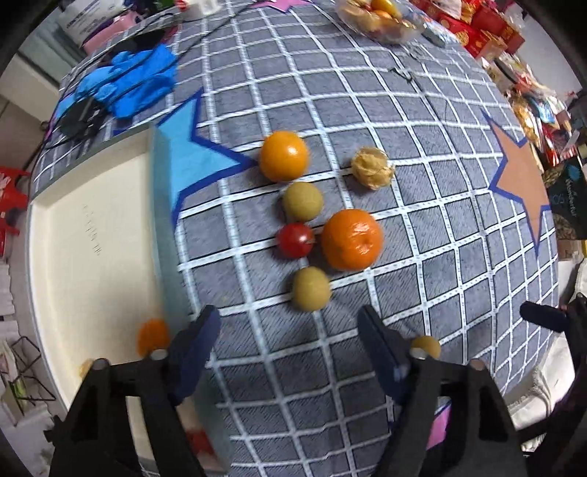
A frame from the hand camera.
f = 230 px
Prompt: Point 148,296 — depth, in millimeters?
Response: 159 millimeters

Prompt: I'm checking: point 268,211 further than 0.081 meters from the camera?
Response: yep

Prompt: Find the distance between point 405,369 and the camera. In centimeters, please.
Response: 7 centimeters

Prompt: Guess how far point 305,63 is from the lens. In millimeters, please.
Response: 190 millimeters

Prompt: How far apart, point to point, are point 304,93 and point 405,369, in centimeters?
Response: 23 centimeters

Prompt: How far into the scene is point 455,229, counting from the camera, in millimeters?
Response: 172 millimeters

